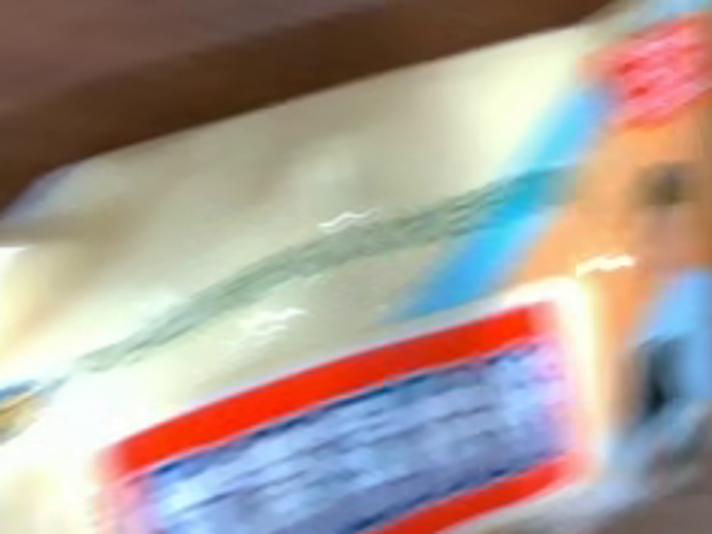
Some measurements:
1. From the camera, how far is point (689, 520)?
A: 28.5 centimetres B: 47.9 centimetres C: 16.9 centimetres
A
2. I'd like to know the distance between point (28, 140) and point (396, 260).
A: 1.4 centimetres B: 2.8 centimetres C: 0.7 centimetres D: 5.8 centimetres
D
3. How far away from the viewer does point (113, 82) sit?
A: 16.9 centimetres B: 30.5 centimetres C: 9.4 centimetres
A
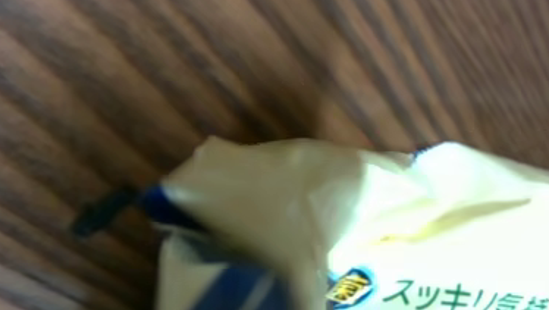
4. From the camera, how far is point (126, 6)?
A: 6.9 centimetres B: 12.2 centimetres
A
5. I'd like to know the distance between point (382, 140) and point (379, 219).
2.0 centimetres
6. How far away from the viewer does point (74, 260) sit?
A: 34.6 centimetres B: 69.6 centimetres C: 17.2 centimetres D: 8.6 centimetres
D
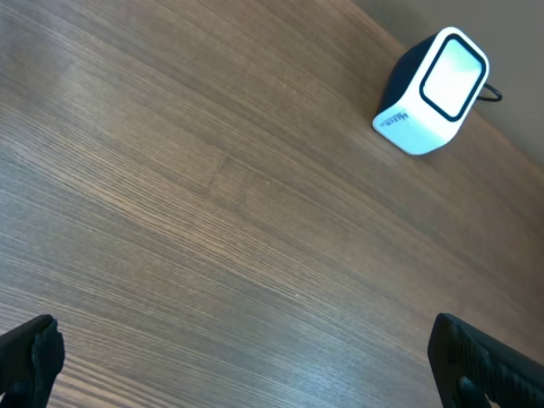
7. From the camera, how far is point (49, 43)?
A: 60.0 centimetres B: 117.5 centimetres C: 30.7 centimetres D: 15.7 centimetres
C
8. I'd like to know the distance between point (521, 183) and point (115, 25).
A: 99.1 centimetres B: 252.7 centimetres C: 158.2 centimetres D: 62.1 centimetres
D
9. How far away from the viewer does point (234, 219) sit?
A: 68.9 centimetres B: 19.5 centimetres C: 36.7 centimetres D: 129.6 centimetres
C
